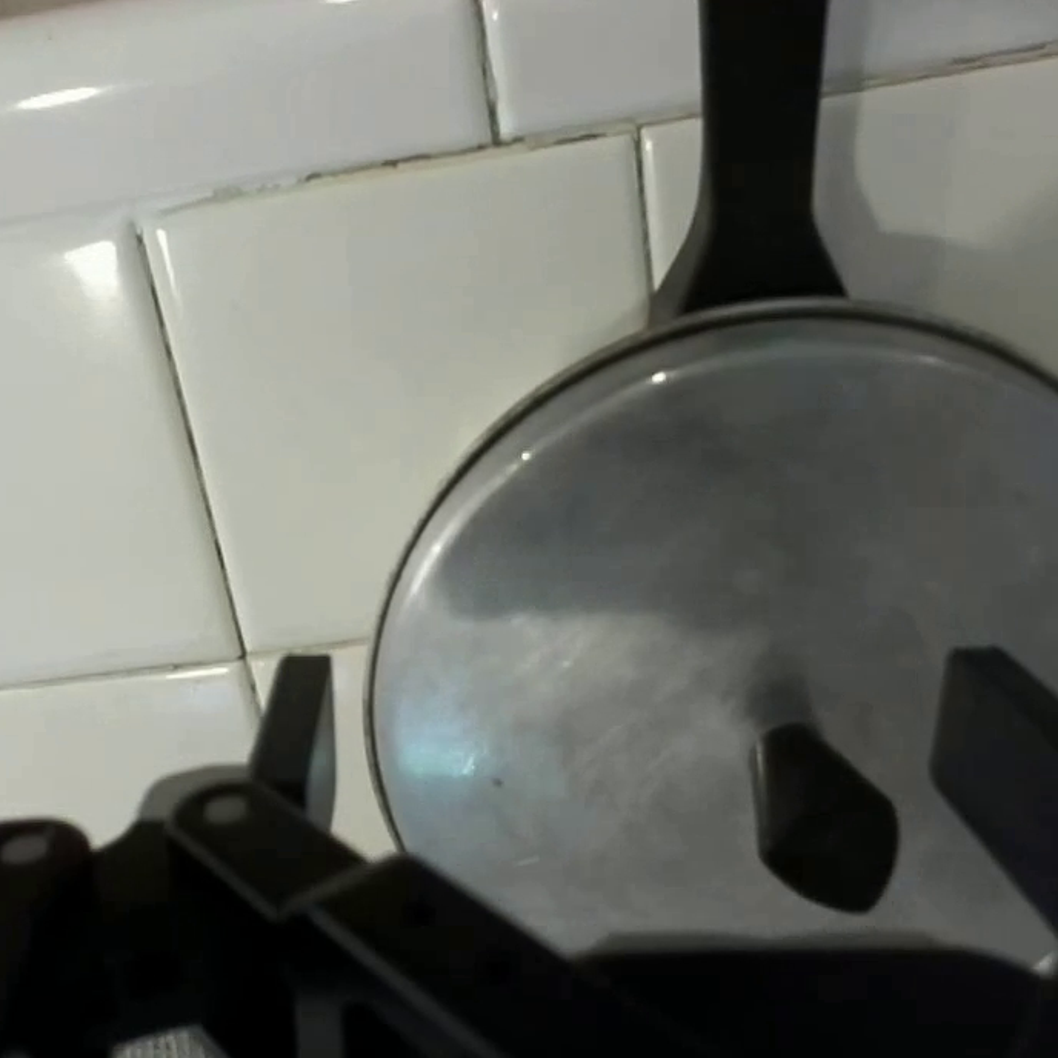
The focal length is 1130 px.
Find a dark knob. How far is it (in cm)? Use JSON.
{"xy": [825, 811], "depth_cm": 18.4}
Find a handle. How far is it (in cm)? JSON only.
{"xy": [755, 254], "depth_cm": 20.8}
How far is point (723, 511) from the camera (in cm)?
19.4
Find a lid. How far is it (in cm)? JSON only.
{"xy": [803, 500], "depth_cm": 19.3}
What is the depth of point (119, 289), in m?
0.256
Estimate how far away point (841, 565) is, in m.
0.196
